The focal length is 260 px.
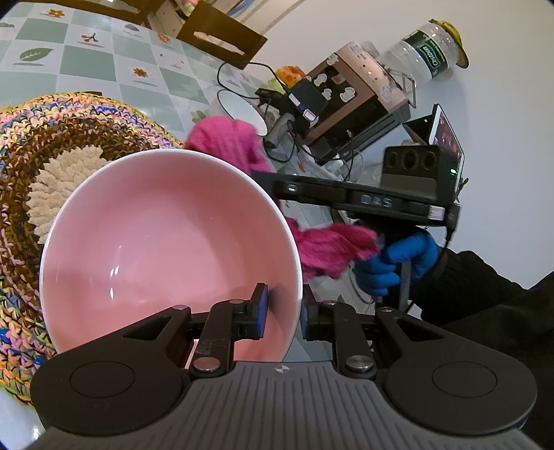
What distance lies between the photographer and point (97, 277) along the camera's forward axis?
13.2cm

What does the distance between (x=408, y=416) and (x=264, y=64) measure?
126.2 centimetres

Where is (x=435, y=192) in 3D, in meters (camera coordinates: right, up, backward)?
(0.138, 0.039, -0.212)

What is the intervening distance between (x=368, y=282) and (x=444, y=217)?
0.332 ft

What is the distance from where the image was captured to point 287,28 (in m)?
0.95

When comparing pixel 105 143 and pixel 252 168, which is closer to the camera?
pixel 252 168

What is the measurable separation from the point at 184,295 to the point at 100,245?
0.06m

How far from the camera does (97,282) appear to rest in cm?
13.1

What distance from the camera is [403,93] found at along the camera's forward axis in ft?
2.00

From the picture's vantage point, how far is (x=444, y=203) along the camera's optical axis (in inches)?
8.34

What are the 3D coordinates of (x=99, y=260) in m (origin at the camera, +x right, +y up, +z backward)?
(-0.116, -0.016, -0.132)

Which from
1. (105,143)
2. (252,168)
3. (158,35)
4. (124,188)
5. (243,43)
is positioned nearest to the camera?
(124,188)

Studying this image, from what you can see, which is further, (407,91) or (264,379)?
(407,91)

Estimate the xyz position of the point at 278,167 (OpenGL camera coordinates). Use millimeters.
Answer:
(-16, 138, -526)

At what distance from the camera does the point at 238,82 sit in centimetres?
63.7

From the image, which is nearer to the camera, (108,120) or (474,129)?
(108,120)

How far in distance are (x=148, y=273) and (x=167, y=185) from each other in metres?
0.06

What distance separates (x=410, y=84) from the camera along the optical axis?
61.3 centimetres

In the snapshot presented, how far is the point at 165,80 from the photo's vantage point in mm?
373

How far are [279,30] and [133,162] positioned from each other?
126.5 centimetres

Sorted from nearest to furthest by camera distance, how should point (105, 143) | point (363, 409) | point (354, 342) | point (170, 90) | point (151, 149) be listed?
point (363, 409) < point (354, 342) < point (105, 143) < point (151, 149) < point (170, 90)

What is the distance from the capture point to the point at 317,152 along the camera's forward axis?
0.64 meters

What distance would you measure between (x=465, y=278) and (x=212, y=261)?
0.979 feet
